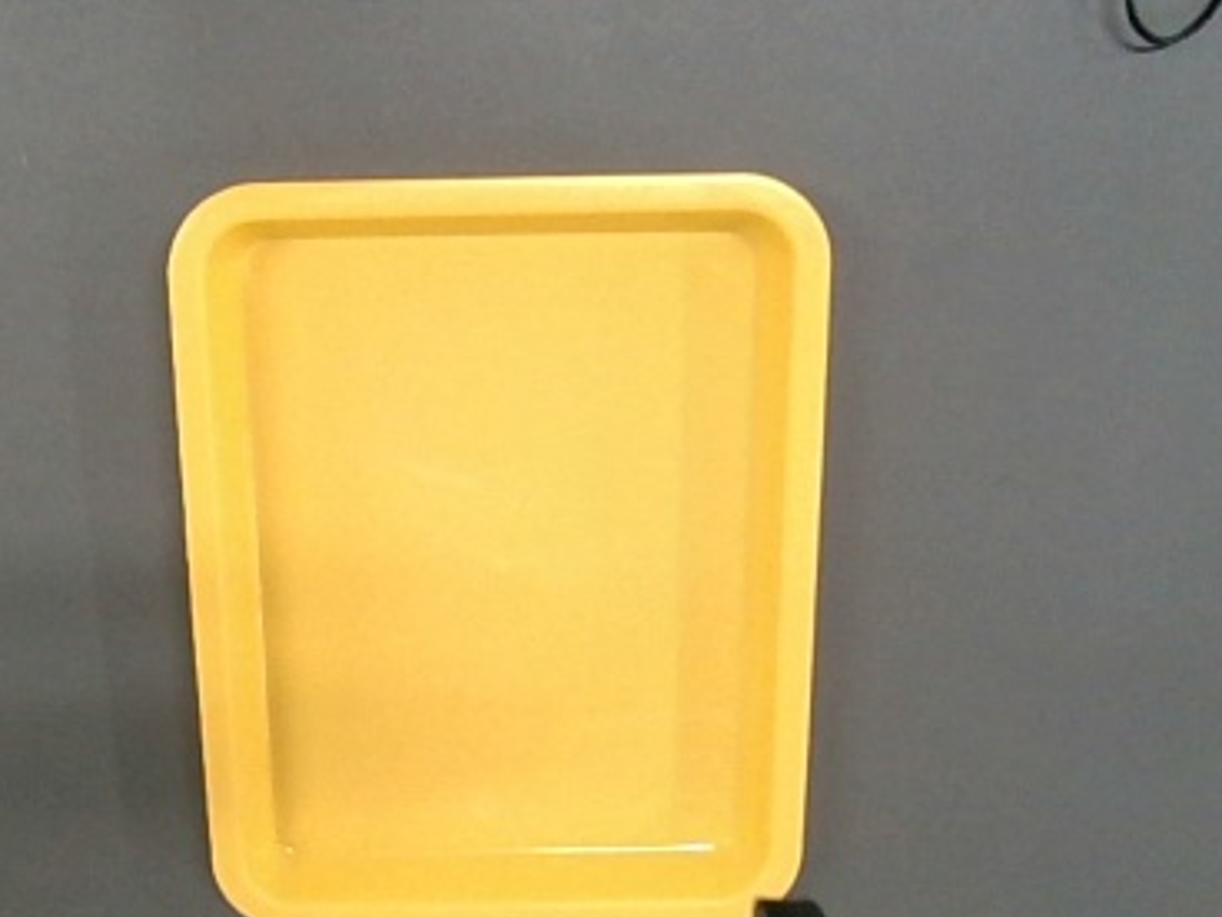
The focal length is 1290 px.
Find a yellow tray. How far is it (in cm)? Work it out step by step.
Location: (503, 420)
Edges: (190, 553), (815, 553)
Span in pixels = 815 - 190 = 625 px
Physical span ≈ 26.2 cm
Depth = focal length · physical span / span in pixels = 1290 · 26.2 / 625 = 54.1 cm
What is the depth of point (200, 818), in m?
0.604
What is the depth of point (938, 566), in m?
0.565
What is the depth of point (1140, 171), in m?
0.523
